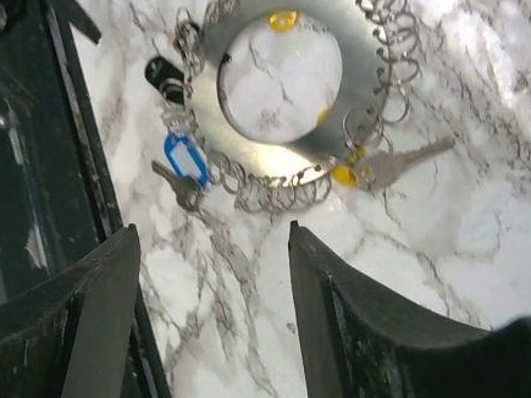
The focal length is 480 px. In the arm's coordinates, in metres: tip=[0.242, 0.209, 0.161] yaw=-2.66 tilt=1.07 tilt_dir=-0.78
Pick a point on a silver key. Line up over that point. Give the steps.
Silver key: at (380, 169)
Where the gripper would land: (348, 234)
Gap right in the image ≈ 0.020 m
Gap up in the image ≈ 0.036 m
Image right, in the arm's axes = (cos(yaw), sin(yaw)) = (cos(-2.66), sin(-2.66)) = (-0.886, -0.463)
Image up, in the arm's axes = (-sin(yaw), cos(yaw)) = (0.463, -0.886)
Move = gap right · image right + gap up · image up = 0.020 · (-0.886, -0.463) + 0.036 · (0.463, -0.886) = (-0.001, -0.041) m
New position = tip + move = (0.242, 0.209) + (-0.001, -0.041) = (0.241, 0.168) m
Length of the move = √((-0.001)² + (-0.041)²) = 0.041 m
Already lined up (within 0.02 m)? 0.041 ≥ 0.02, so no
